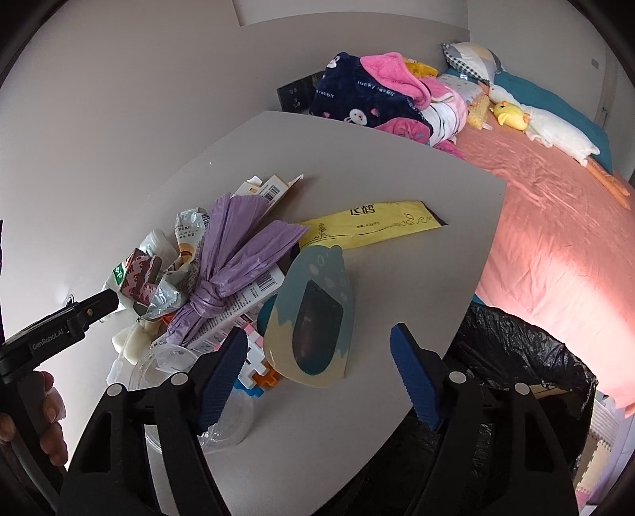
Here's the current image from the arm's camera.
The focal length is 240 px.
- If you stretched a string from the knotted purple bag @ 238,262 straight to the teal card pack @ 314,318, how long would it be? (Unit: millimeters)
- Close to 75 mm.
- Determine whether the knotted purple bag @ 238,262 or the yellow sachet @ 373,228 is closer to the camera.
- It looks like the knotted purple bag is nearer.
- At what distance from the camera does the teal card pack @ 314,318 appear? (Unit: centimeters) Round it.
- Depth: 15 cm.
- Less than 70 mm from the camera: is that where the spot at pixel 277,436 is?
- No
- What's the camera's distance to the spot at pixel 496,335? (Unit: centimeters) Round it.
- About 25 cm from the camera.
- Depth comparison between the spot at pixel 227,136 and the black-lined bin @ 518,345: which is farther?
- Farther: the spot at pixel 227,136
